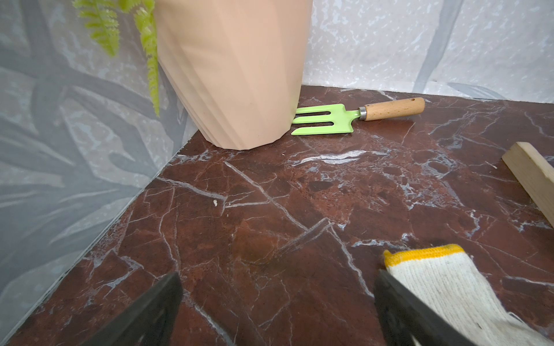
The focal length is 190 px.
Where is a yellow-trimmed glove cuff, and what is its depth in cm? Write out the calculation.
Pixel: (420, 254)
Opposite edges: (384, 259), (464, 251)
Size in the image = sqrt((464 - 384)^2 + (259 - 251)^2) = 80 px
Physical size: about 6.7 cm
Depth = focal length * physical size / size in the image = 190 * 6.7 / 80 = 15.9 cm
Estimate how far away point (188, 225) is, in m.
0.204
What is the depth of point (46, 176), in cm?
20.3
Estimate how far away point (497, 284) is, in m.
0.152
